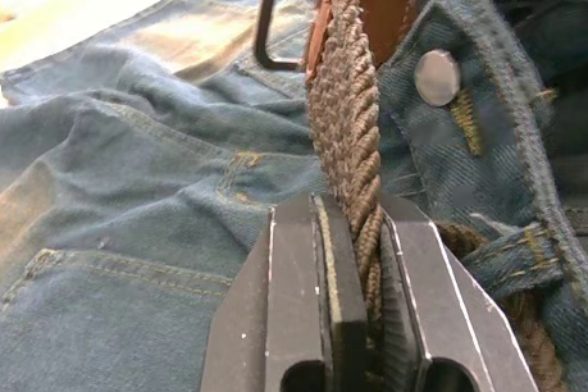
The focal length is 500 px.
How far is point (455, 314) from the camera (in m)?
0.06
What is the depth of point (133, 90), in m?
0.36
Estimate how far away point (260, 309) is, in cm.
6.5
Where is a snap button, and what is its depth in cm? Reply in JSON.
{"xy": [438, 71], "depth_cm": 13.5}
